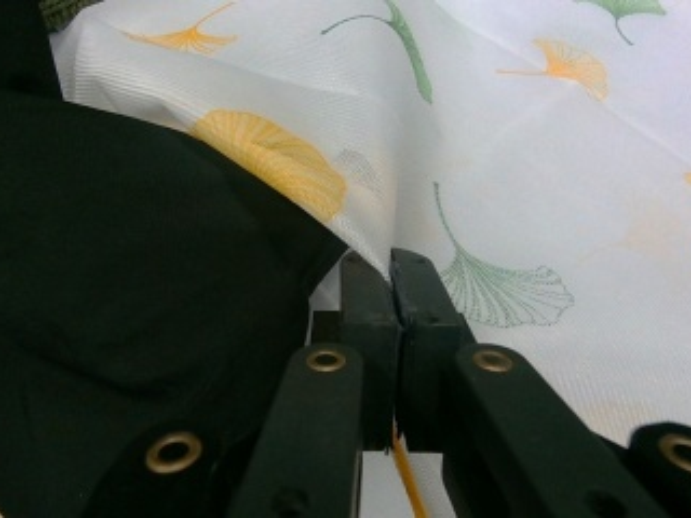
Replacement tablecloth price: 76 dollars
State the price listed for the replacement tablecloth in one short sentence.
The replacement tablecloth is listed at 76 dollars.

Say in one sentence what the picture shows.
The picture shows a black gripper at a fold of white leaf-patterned cloth, next to a piece of black fabric.

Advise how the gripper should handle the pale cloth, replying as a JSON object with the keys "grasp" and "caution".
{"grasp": "pinch a raised fold between the fingertips and lift slowly", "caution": "avoid catching the neighbouring dark fabric or pulling hard enough to strain the weave"}

If I'm looking through this camera, how far away is the spot at pixel x=448, y=232?
22.3 centimeters

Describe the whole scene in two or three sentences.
A black two-fingered gripper with brass-coloured fittings reaches in from the bottom of the view, its jaws close together at a fold in a white cloth. The cloth is printed with yellow and green fan-shaped leaves. A piece of black fabric covers much of the left side.

